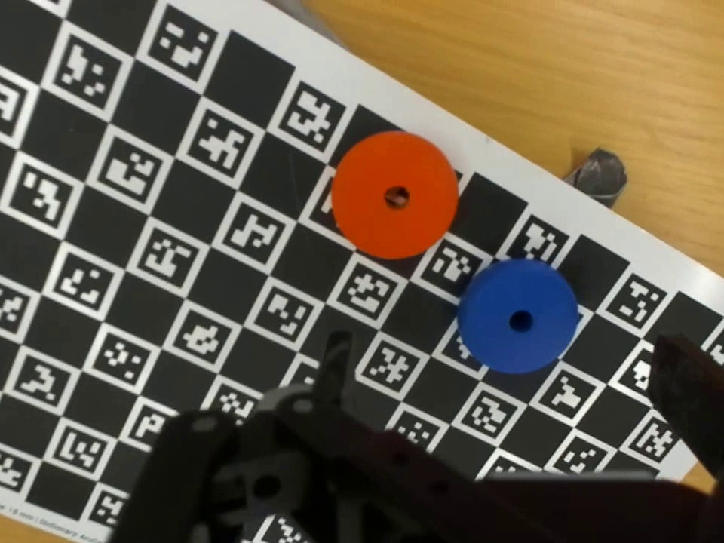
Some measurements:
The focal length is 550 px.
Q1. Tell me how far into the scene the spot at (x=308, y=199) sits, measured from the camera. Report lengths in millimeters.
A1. Looks like 170 mm.

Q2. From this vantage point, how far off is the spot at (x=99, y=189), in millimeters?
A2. It's 171 mm away.

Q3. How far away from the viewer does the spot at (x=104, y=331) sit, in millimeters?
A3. The depth is 186 mm.

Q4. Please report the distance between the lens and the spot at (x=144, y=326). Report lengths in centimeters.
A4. About 18.5 cm from the camera.

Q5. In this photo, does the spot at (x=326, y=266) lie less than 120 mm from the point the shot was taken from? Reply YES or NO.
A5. NO

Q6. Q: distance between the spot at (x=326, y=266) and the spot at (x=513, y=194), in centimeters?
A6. About 6.2 cm.

